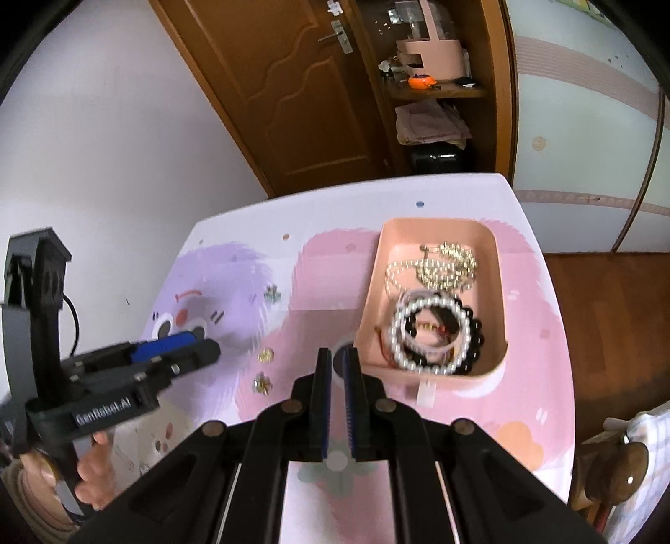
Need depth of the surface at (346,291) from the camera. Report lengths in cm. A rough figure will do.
approx. 30 cm
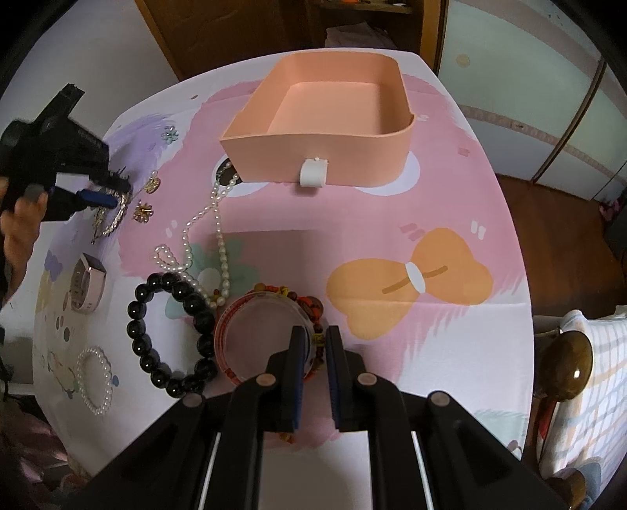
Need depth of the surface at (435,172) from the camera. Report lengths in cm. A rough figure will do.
approx. 17 cm
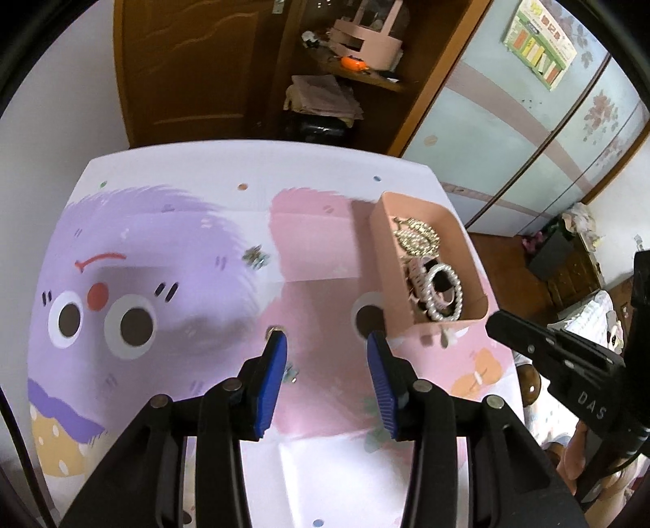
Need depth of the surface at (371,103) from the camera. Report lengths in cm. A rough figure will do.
approx. 82 cm
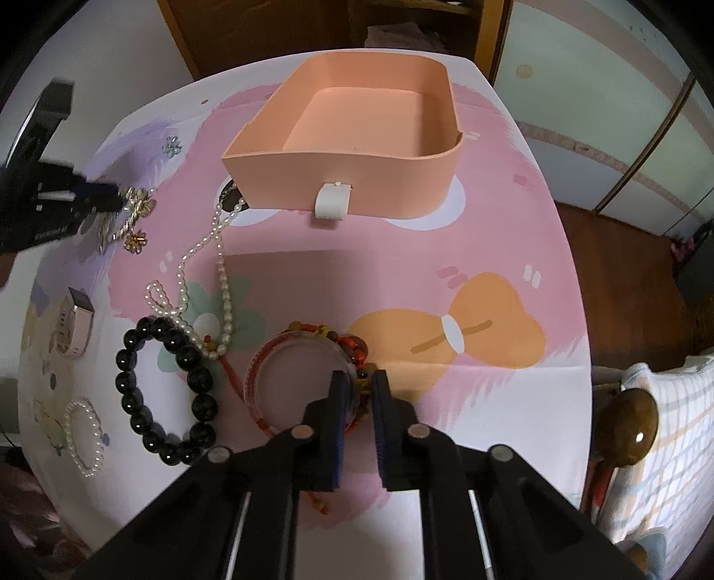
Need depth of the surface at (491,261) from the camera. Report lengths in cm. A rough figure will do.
approx. 15 cm
